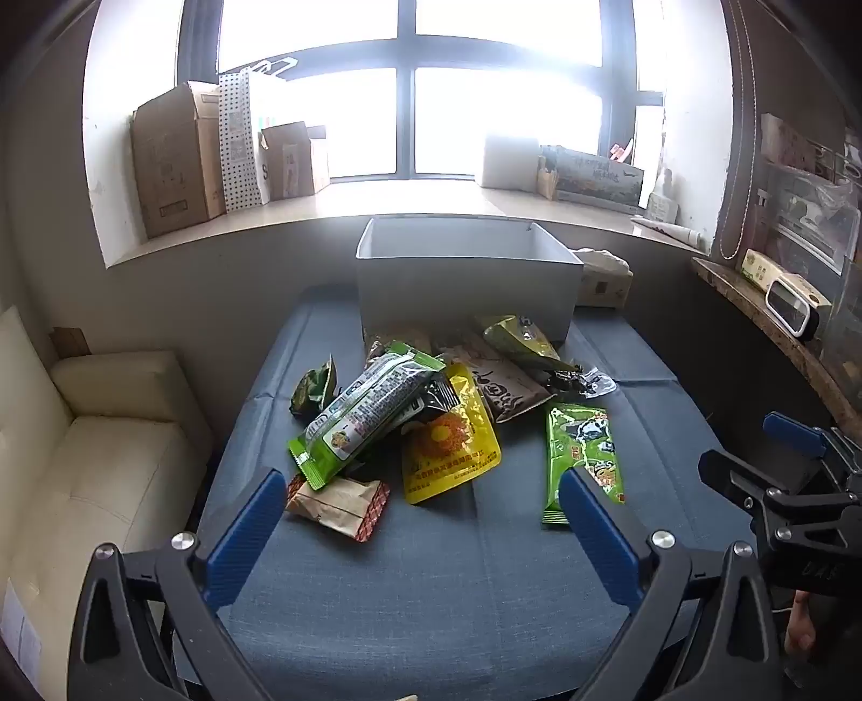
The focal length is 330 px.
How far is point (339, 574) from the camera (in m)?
0.209
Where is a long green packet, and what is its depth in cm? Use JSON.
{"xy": [579, 432], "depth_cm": 30.1}
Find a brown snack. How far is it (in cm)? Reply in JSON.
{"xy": [348, 507], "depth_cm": 23.7}
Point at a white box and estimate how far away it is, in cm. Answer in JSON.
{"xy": [432, 271], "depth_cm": 37.5}
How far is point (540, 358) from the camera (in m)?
0.335
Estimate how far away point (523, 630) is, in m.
0.174
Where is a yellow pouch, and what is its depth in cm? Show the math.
Location: (453, 448)
Edge pixels: (403, 447), (486, 412)
Size in the image = √((486 − 403)² + (447 − 412)²) = 90 px
Real size ≈ 8.0 cm
Depth = focal length × real size / size in the image = 330 × 8.0 / 90 = 29.3 cm
